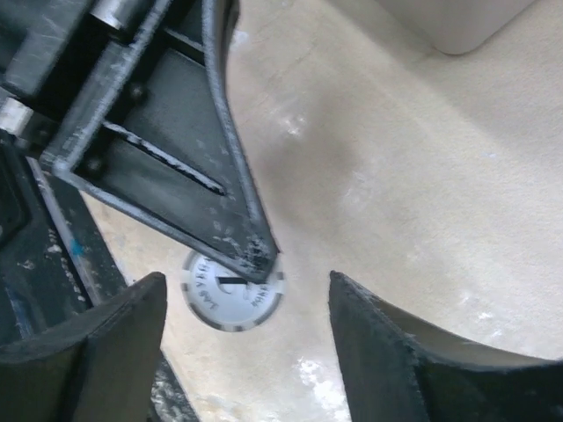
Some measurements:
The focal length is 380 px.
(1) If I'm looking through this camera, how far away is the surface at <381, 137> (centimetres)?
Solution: Roughly 23.8cm from the viewpoint.
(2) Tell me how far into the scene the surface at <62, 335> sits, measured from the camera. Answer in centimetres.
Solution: Approximately 7.9cm.
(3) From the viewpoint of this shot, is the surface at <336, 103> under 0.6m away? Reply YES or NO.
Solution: YES.
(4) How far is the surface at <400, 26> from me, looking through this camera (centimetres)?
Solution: Its depth is about 24.6cm.
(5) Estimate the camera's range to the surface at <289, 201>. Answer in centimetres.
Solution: 25.0cm from the camera.
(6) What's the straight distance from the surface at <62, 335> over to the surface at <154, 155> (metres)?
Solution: I get 0.070m.
